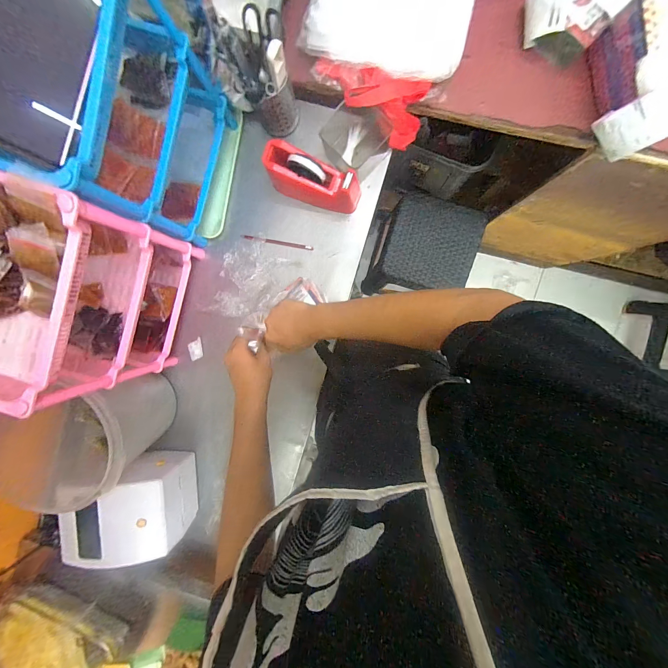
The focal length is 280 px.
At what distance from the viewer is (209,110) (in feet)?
1.961

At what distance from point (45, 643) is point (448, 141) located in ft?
5.703

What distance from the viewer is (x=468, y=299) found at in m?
0.307

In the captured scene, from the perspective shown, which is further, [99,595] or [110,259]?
[99,595]

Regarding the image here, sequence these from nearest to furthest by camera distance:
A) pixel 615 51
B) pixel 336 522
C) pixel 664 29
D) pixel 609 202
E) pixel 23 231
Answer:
pixel 336 522
pixel 23 231
pixel 664 29
pixel 615 51
pixel 609 202

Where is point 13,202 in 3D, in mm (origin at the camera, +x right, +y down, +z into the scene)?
(-406, -167, 360)

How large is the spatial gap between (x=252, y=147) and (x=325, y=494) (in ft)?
2.430

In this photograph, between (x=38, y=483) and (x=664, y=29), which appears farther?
(x=38, y=483)

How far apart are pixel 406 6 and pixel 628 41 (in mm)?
392

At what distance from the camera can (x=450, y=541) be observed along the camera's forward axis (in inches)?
5.77

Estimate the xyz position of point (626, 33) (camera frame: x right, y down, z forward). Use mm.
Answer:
(492, -506, 478)

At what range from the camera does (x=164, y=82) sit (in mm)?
471

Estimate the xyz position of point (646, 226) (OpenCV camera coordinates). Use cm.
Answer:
(93.0, -31.9, 84.3)

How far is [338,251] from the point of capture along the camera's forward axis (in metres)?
0.658

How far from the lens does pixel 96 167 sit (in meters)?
0.387

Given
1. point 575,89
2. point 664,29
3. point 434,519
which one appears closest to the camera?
point 434,519

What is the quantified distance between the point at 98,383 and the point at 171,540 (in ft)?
1.274

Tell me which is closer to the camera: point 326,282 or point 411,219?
point 326,282

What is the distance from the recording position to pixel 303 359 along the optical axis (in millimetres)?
702

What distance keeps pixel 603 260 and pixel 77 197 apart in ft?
5.067

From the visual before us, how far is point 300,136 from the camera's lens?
0.661 metres

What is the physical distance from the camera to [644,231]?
866 millimetres

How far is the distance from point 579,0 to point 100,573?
5.087 ft
